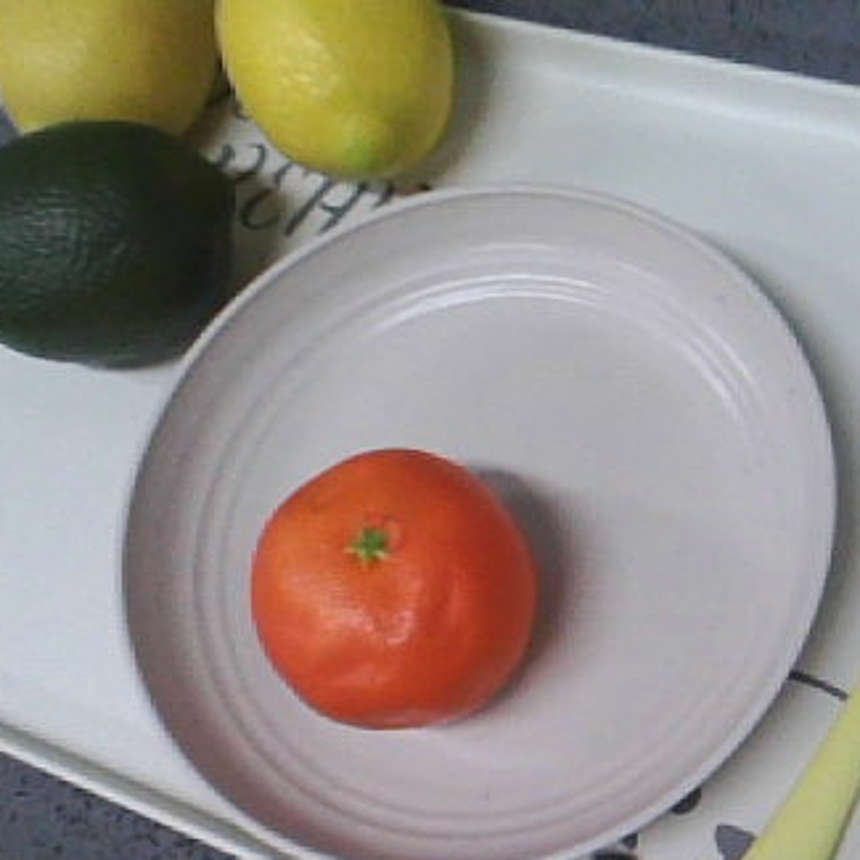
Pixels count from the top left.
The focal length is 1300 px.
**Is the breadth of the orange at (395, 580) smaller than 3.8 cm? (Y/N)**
N

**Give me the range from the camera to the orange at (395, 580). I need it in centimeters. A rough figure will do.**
Approximately 31 cm.

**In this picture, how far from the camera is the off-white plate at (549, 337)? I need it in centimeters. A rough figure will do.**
Roughly 39 cm.

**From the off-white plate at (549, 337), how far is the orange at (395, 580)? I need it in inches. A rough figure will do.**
Best guess: 5 in.

